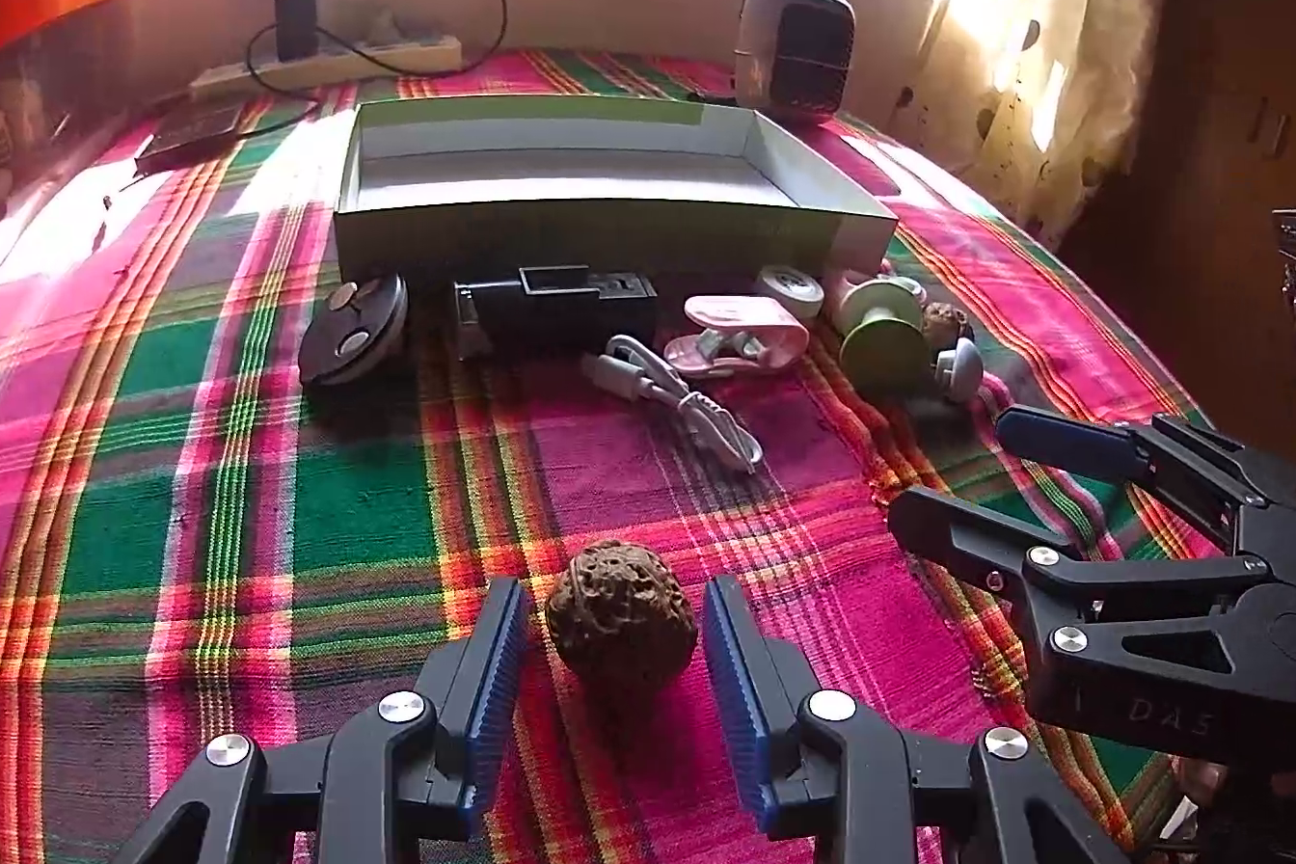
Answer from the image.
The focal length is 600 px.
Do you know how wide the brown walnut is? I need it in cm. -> The real width of the brown walnut is roughly 2.7 cm.
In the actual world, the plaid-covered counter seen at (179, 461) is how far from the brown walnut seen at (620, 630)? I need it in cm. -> The direct distance between the plaid-covered counter and the brown walnut works out to 13.6 cm.
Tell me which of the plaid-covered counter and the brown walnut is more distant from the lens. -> Of the plaid-covered counter and the brown walnut, the more remote from the camera is the plaid-covered counter.
